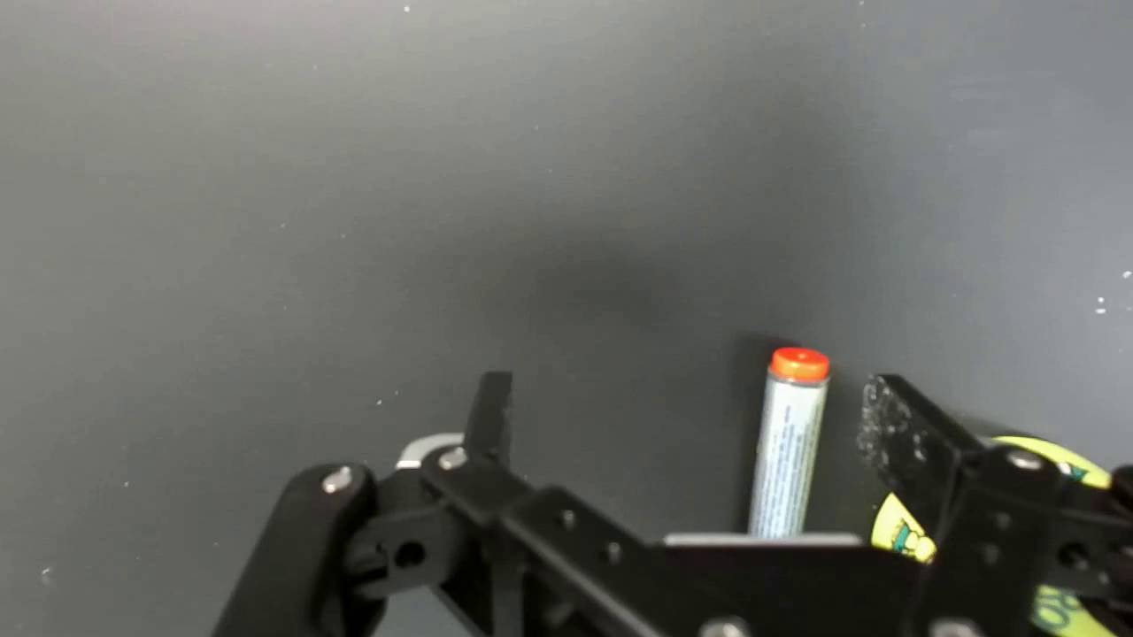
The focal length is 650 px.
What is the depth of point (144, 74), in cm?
21.4
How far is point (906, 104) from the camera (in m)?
0.198
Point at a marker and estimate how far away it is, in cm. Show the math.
Position in the image: (792, 401)
Opposite edges: (759, 439), (816, 447)
Span in pixels = √((816 − 759)² + (447 − 439)²) = 58 px
Actual span ≈ 1.9 cm
Depth = focal length × actual span / span in pixels = 650 × 1.9 / 58 = 21.3 cm
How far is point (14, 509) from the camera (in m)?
0.269
